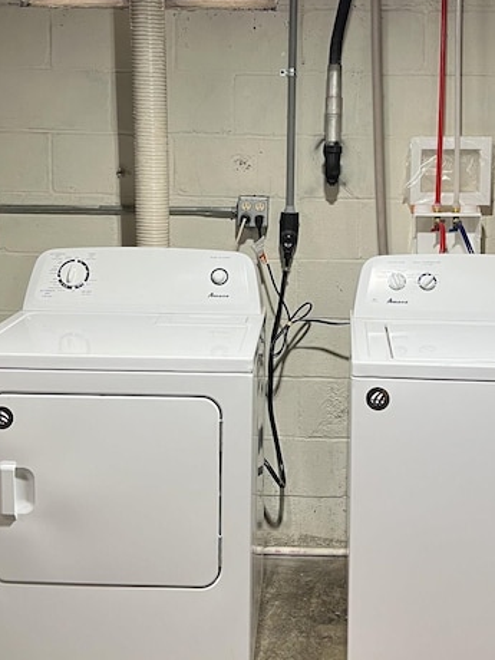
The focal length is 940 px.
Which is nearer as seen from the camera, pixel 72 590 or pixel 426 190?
pixel 72 590

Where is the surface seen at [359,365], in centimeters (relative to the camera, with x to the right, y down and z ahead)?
(23, 7, 197)

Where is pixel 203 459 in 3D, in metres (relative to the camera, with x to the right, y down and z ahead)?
(-0.09, 0.27, 2.04)

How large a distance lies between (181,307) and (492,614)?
1.09m

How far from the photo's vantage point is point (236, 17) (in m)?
2.64

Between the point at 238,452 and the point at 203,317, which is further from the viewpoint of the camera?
the point at 203,317

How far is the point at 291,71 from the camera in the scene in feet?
8.68

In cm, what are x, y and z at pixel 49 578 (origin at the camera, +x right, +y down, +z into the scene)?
(-43, 54, 211)

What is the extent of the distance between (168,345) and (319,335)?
79 cm

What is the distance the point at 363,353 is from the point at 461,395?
0.23 meters

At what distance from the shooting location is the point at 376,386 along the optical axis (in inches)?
77.6

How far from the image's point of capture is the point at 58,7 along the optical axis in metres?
2.67

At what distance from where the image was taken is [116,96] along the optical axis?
2.71m

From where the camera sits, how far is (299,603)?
8.66 ft

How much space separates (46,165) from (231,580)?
1.35 metres

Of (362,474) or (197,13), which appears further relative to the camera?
(197,13)

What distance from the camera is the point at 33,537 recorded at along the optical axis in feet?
6.88

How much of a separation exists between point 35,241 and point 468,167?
130 centimetres

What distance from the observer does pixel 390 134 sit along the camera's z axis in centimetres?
269

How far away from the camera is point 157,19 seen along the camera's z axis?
2521mm

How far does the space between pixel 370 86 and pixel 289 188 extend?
0.38 meters
